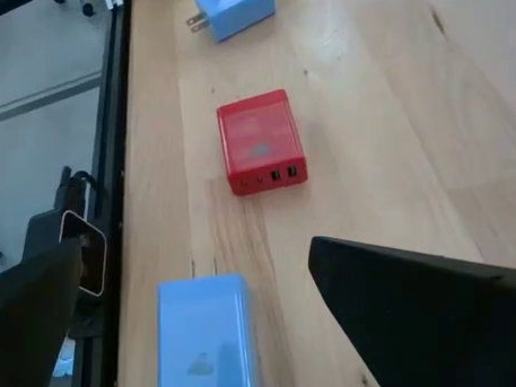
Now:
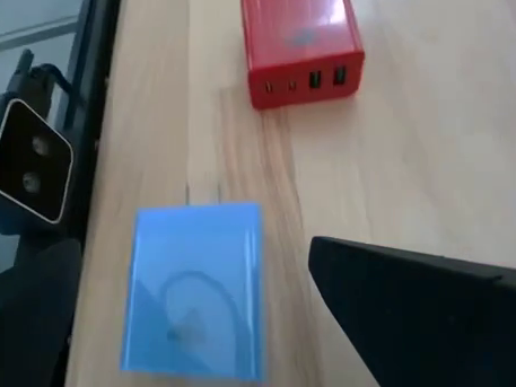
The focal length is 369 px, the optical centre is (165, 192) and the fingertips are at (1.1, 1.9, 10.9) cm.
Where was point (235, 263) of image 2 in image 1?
[230, 318]
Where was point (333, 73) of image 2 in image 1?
[287, 171]
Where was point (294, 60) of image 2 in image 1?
[258, 165]
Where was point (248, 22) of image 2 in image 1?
[225, 139]
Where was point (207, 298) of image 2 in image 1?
[214, 344]
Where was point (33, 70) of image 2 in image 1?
[72, 180]
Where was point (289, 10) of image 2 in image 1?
[252, 130]
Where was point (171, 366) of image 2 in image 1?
out of view
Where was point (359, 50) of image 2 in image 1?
[301, 156]
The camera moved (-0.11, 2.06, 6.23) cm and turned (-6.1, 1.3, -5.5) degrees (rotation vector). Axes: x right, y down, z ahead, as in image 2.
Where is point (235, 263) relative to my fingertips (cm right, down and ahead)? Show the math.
Match in image 1: (230, 318)
Lens distortion: small
Without the rotation = (230, 318) rotated by (6.1, -1.3, 5.5) degrees = (209, 280)
Shift in x = 209 − 235 = -26 px
Pixels from centre = 209 − 165 = 44 px
Depth = (focal length × move right − pixels from centre × move ahead) ÷ shift = (369 × (-0.11) − 44 × 6.23) ÷ (-26) = (-40.59 − 274.12) ÷ (-26) = -314.71 ÷ (-26) = 12.1 cm
Right of the camera = (x − centre x) × depth ÷ focal length = (235 − 165) × 12.1 ÷ 369 = 2.3 cm
Down from the camera = (y − centre y) × depth ÷ focal length = (263 − 192) × 12.1 ÷ 369 = 2.3 cm
From the fingertips = (right, down, depth) − fingertips = (2.3, 2.3, 12.1) − (1.1, 1.9, 10.9) = (1.2, 0.4, 1.2) cm
Would closing now pinch that exact spot? maybe
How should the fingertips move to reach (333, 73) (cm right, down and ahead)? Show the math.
Match in image 1: (287, 171)
Lens distortion: small
Without the rotation = (287, 171) rotated by (6.1, -1.3, 5.5) degrees = (282, 143)
Shift in y = 143 − 73 = 70 px
Pixels from centre = 143 − 192 = -49 px
Depth = (focal length × move down − pixels from centre × move ahead) ÷ shift = (369 × 2.06 − (-49) × 6.23) ÷ 70 = (760.14 − (-305.27)) ÷ 70 = 1065.41 ÷ 70 = 15.2 cm
Right of the camera = (x − centre x) × depth ÷ focal length = (333 − 165) × 15.2 ÷ 369 = 6.9 cm
Down from the camera = (y − centre y) × depth ÷ focal length = (73 − 192) × 15.2 ÷ 369 = -4.9 cm
From the fingertips = (right, down, depth) − fingertips = (6.9, -4.9, 15.2) − (1.1, 1.9, 10.9) = (5.8, -6.8, 4.3) cm
Would closing now pinch that exact spot? no
